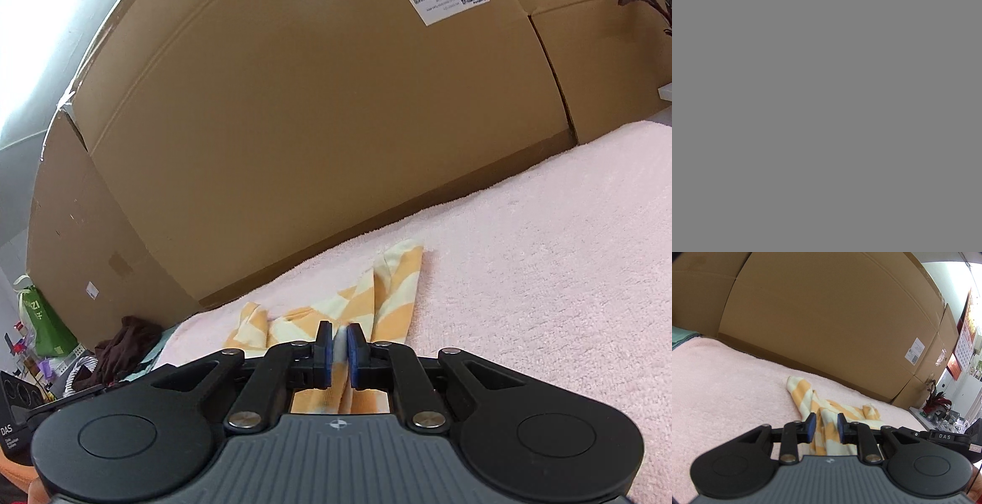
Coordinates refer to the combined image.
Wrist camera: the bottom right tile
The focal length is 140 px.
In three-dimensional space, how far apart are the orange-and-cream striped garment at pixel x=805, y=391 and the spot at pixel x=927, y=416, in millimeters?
Measured point to point, the orange-and-cream striped garment at pixel x=805, y=391 and the spot at pixel x=927, y=416 are 659 mm apart.
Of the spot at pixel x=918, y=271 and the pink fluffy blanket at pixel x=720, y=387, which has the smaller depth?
Between the pink fluffy blanket at pixel x=720, y=387 and the spot at pixel x=918, y=271, the nearer to the camera turns out to be the pink fluffy blanket at pixel x=720, y=387.
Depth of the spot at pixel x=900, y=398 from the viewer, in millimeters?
From the lens, the spot at pixel x=900, y=398 is about 581 mm away.
